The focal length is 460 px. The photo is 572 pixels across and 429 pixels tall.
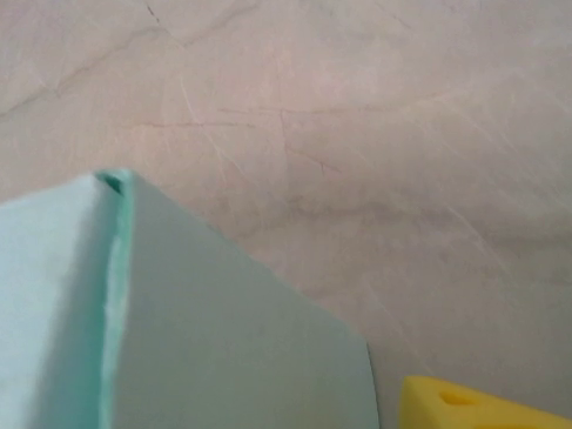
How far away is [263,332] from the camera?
0.078m

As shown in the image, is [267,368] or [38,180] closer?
[267,368]

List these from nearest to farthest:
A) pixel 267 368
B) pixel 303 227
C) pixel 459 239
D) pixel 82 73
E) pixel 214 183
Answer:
1. pixel 267 368
2. pixel 459 239
3. pixel 303 227
4. pixel 214 183
5. pixel 82 73

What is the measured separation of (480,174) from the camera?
13.9cm

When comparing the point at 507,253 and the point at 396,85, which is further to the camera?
the point at 396,85

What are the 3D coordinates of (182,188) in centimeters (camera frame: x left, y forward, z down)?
(4.2, 18.8, -1.0)

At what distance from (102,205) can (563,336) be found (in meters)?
0.114

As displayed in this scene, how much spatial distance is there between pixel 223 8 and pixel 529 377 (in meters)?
0.198

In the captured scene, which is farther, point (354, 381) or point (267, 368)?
point (354, 381)

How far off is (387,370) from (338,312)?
22 mm

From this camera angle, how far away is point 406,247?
5.51 inches

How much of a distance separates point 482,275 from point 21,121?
0.823 feet

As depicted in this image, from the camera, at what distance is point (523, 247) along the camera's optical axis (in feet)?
0.415

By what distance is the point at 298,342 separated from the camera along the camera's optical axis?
0.090 metres

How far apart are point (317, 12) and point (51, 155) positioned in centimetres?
14.9

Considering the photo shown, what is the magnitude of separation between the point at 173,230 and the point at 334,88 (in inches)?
5.02

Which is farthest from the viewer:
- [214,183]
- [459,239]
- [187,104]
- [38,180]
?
[38,180]

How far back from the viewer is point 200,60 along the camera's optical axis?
21.4 cm

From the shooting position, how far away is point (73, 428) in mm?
45

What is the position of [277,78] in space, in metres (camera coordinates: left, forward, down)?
(0.003, 0.190, -0.055)

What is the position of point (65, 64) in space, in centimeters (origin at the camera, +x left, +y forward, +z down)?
(12.5, 26.3, -8.5)

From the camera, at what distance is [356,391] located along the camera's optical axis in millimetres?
113

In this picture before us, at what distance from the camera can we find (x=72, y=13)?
0.925ft
